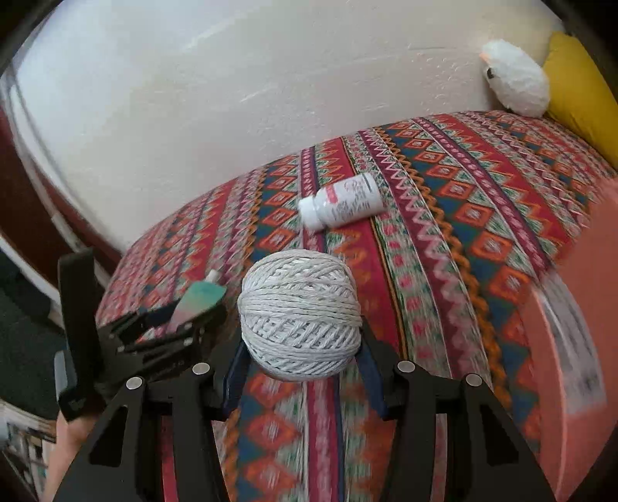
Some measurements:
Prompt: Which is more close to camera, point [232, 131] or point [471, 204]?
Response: Point [471, 204]

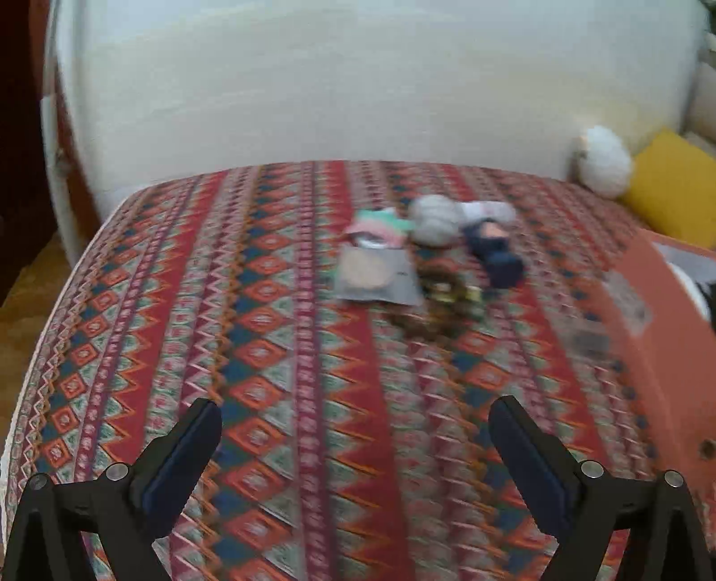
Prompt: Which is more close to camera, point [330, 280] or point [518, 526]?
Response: Point [518, 526]

